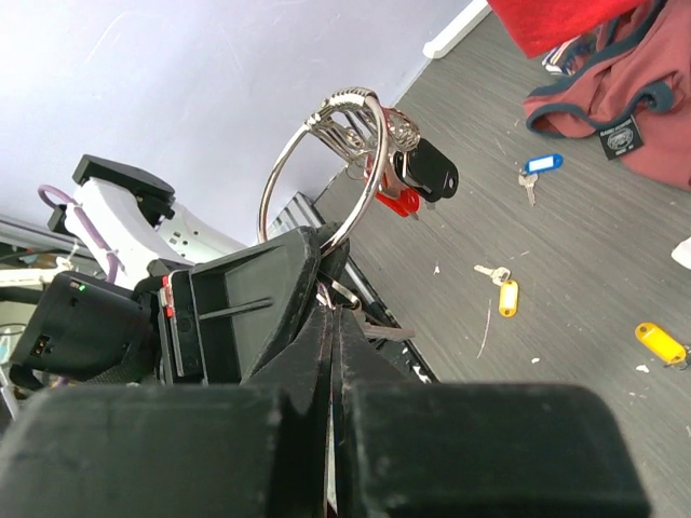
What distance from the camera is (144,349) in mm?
256

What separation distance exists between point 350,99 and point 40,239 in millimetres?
772

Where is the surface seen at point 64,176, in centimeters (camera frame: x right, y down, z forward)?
(-46.6, -14.8, 71.0)

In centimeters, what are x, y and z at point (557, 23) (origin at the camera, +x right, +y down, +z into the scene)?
(22.9, -25.3, 44.1)

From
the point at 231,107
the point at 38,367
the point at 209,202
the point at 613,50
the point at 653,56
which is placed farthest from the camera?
the point at 209,202

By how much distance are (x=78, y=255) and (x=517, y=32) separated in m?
0.773

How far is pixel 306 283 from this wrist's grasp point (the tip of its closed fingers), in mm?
19

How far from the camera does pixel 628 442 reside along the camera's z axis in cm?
42.6

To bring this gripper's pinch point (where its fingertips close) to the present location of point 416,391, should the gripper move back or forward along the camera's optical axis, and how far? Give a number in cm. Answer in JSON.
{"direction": "back", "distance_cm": 11.5}

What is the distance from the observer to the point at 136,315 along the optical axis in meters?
0.260

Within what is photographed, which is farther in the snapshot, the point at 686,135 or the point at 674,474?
the point at 686,135

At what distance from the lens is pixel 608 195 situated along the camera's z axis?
0.508 m

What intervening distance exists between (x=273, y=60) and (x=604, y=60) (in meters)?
0.493

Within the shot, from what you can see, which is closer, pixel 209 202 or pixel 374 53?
pixel 374 53

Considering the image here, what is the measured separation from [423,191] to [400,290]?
1.411 ft

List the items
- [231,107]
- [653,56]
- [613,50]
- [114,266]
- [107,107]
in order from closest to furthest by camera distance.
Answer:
[114,266], [653,56], [613,50], [107,107], [231,107]

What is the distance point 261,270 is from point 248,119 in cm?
65.8

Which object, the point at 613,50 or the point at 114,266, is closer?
the point at 114,266

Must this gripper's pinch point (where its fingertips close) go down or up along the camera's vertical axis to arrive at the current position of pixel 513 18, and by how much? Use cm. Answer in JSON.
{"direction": "up", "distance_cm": 27.6}

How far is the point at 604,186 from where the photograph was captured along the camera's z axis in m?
0.515

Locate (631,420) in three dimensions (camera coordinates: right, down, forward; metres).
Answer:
(0.300, 0.161, 0.431)

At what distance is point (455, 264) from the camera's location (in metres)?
0.618

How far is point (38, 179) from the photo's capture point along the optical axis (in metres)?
0.696

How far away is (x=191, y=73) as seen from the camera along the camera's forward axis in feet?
2.242

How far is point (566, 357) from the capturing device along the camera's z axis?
0.487 m

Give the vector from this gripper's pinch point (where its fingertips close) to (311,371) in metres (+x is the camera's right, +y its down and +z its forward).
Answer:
(-0.003, 0.004, -0.064)

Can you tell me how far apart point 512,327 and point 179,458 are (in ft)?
1.842
